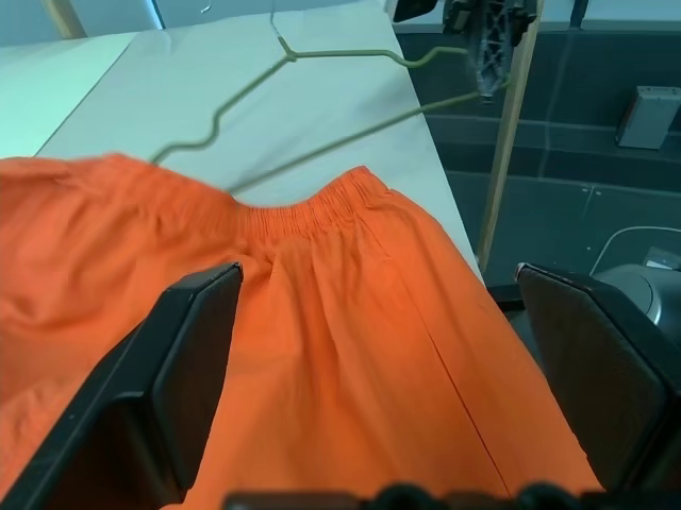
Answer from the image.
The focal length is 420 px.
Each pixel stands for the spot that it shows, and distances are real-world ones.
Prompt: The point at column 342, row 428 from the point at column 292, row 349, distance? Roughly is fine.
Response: 0.04 m

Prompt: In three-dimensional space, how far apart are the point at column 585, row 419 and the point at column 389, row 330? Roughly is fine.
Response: 0.13 m

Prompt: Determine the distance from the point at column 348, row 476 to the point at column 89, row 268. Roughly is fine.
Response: 0.18 m

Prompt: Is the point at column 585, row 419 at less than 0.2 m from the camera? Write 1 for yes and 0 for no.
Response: 1

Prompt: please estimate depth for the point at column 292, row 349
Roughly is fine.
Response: 0.20 m

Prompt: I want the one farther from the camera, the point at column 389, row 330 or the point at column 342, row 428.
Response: The point at column 389, row 330

